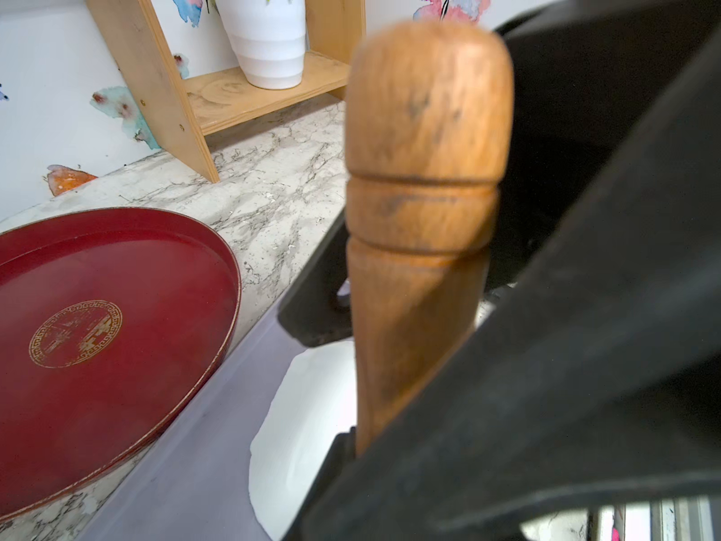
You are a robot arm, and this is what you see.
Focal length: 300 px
The red round tray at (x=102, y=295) is positioned to the gripper's left.
In the gripper's forward direction, the gap from the tips to the red round tray measures 0.21 m.
